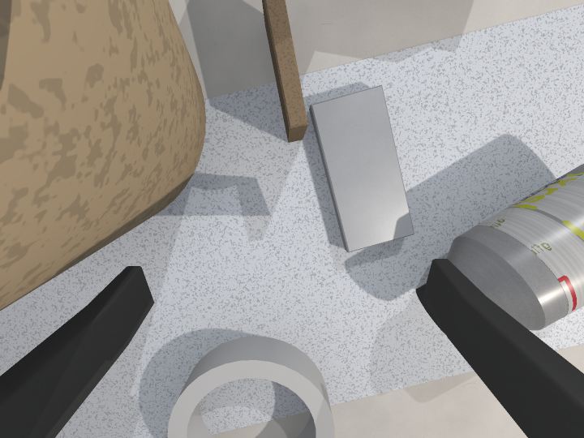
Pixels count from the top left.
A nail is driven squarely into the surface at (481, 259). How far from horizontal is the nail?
24°.

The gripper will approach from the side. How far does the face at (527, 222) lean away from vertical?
24°.

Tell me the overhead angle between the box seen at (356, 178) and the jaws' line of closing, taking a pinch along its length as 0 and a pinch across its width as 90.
76°.

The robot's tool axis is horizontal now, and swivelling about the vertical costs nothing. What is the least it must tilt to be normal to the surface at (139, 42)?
9°.

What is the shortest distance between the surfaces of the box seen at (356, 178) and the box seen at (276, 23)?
0.7 cm.

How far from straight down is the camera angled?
7°.

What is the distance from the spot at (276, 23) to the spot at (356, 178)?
8.4 cm.

